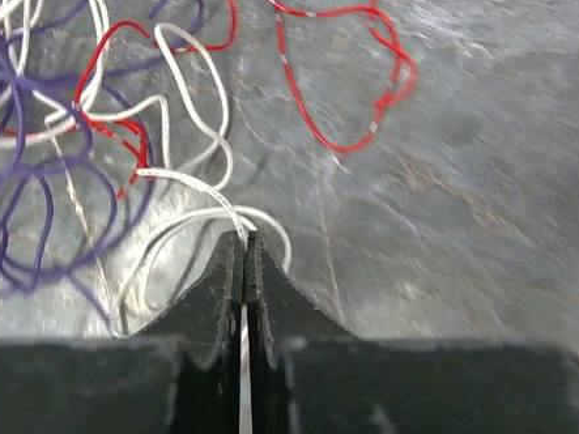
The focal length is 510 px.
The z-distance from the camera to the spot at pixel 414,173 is 17 cm.
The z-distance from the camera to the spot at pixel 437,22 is 17 cm.
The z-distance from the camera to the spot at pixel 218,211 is 17 cm.
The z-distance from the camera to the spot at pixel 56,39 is 17 cm.
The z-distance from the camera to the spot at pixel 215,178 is 17 cm.
